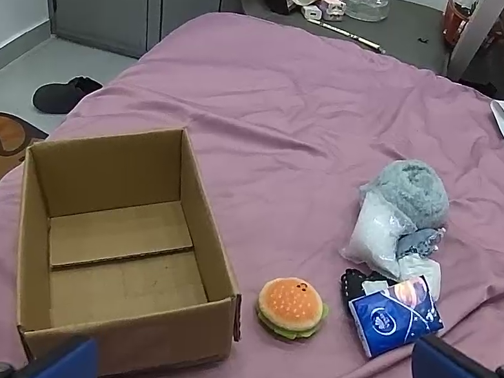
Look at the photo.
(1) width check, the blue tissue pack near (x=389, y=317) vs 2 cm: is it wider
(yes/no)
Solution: Yes
